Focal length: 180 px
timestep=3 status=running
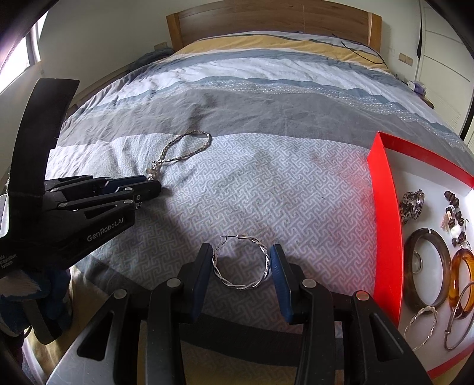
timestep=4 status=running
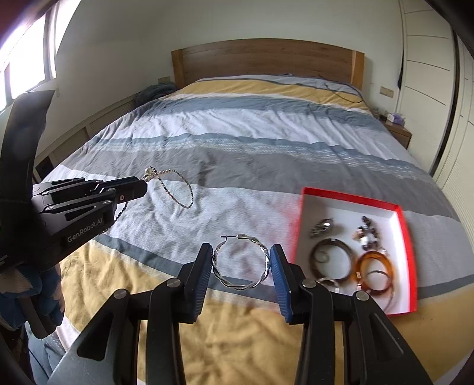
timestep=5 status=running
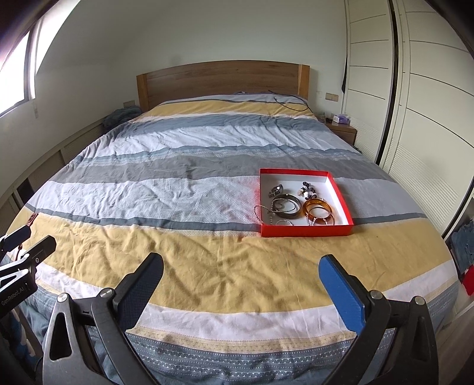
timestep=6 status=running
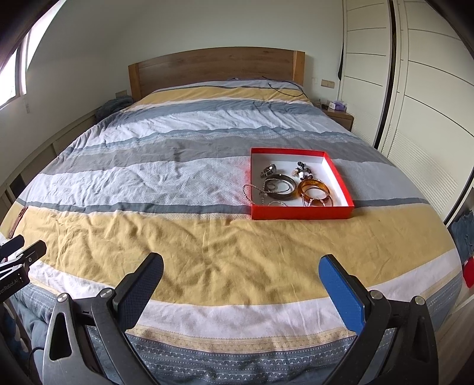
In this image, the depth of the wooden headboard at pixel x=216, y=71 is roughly 146.5 cm.
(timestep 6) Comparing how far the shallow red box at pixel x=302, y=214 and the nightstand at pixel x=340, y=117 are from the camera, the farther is the nightstand.
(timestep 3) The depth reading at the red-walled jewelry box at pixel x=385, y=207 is 10.3 cm.
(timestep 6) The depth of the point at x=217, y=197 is 38.1 cm.
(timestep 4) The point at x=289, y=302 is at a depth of 7.0 cm.
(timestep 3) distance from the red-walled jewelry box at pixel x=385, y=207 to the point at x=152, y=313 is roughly 15.3 cm
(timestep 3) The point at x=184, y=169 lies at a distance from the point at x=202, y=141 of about 4.8 cm.
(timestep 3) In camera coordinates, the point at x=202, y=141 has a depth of 20.5 cm.
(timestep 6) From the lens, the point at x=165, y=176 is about 43.9 cm away.
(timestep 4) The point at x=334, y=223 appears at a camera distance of 28.8 cm.
